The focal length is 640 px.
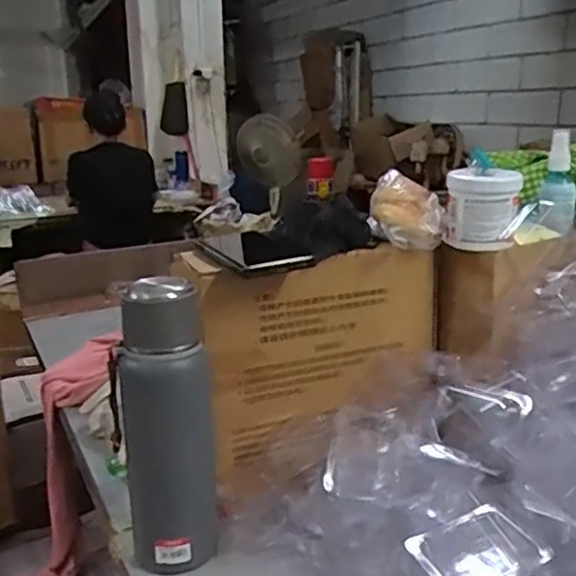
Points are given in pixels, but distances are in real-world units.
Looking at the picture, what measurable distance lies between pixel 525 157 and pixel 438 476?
0.463 meters

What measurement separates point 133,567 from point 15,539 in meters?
0.761

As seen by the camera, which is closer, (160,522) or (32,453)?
(160,522)

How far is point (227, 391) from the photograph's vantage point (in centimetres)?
69.8

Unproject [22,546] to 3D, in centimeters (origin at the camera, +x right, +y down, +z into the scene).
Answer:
(-51.2, 49.9, 124.7)

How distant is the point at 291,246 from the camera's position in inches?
27.13

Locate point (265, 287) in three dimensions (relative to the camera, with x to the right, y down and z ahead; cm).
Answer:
(-2.3, -0.1, 67.6)

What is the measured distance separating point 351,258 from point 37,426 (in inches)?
46.96

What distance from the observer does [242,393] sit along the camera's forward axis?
0.705 m

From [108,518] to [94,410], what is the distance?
22.3 cm

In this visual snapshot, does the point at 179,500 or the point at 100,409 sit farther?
the point at 100,409

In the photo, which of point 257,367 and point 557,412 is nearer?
point 557,412

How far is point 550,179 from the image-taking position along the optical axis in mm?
756

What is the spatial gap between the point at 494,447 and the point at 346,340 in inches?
7.66

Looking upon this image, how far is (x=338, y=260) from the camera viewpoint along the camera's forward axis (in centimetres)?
71.1

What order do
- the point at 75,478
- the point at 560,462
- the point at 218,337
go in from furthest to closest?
the point at 75,478 → the point at 218,337 → the point at 560,462

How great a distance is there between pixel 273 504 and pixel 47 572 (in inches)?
27.25

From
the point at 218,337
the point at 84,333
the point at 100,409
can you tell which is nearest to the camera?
the point at 218,337

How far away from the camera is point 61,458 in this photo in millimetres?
1244

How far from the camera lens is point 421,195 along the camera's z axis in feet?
2.383

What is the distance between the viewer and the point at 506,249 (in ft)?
2.318

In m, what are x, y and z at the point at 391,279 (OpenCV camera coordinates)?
(0.119, -0.010, 0.737)

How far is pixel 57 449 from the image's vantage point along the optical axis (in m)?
1.222
